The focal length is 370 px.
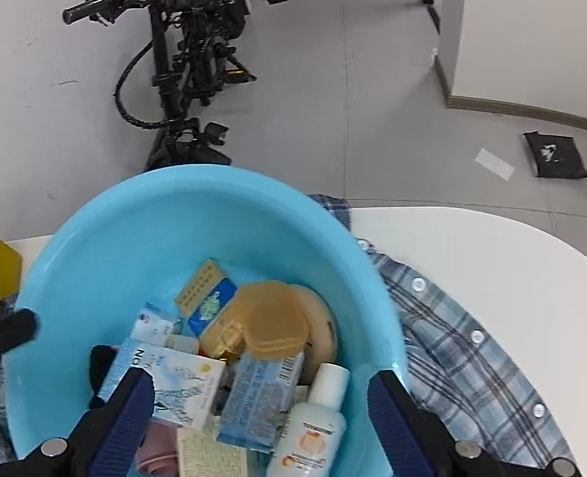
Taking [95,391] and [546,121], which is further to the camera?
[546,121]

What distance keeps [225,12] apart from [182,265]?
191.6 centimetres

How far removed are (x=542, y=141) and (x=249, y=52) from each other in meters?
1.487

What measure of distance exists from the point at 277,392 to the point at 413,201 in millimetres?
1110

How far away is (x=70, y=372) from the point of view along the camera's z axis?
0.267 metres

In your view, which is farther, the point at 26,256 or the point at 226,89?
the point at 226,89

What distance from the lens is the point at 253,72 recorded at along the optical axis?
1.685 meters

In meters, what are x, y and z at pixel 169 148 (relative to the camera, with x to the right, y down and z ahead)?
(-0.339, -0.259, 0.960)

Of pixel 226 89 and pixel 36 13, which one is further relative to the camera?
pixel 226 89

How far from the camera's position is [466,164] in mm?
1259

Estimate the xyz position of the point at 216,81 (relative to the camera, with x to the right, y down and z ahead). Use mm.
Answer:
(-288, -629, 1329)

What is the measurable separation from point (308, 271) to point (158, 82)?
0.822 m

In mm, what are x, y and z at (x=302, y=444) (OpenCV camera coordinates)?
(8, 125, 198)

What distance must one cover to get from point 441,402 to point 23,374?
352mm

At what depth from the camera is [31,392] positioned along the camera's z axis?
0.225m

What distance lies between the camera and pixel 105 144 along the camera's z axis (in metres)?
1.150

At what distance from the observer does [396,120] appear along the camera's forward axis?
1406mm

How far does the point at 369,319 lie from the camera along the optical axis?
0.198 meters

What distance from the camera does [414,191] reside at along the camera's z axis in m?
1.239

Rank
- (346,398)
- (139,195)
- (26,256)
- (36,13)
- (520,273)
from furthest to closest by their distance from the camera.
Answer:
1. (36,13)
2. (26,256)
3. (520,273)
4. (139,195)
5. (346,398)

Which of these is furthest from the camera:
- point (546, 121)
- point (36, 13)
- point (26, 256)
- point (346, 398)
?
point (546, 121)

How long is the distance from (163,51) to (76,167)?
19.06 inches

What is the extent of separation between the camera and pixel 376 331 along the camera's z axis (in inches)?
7.65
